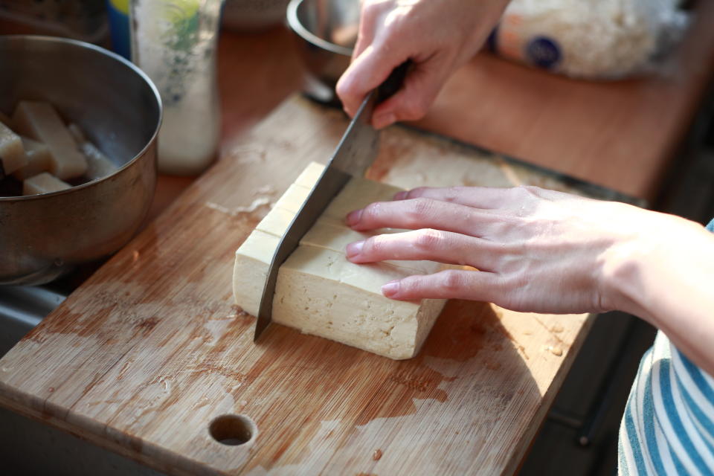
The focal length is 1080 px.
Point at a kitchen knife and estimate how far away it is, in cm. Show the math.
Pixel: (331, 184)
Endpoints: (253, 340), (407, 61)
Apparent size = √((407 - 253)² + (340 - 61)²) = 319 px
True size ≈ 20.0 cm
Depth = focal length · true size / apparent size = 1080 · 20.0 / 319 = 67.7 cm
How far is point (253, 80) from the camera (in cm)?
89.1
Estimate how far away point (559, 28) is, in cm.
89.7
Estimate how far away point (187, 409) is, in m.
0.597
